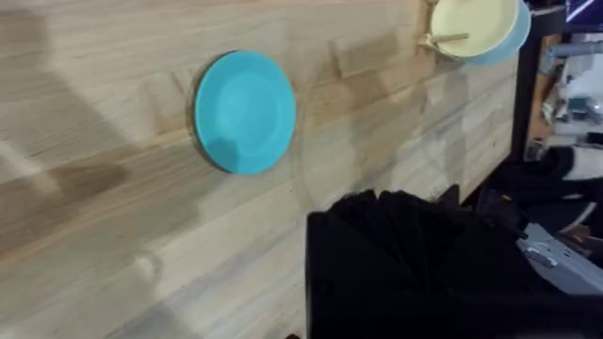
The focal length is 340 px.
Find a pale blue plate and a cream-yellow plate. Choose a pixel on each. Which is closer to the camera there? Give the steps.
Pale blue plate: pixel (246, 99), depth ≈ 32.2 cm
Cream-yellow plate: pixel (482, 18), depth ≈ 49.6 cm
Compare the depths: 32.2 < 49.6
Closer: pale blue plate
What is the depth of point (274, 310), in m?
0.402
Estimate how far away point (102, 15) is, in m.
0.235
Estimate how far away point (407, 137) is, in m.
0.562
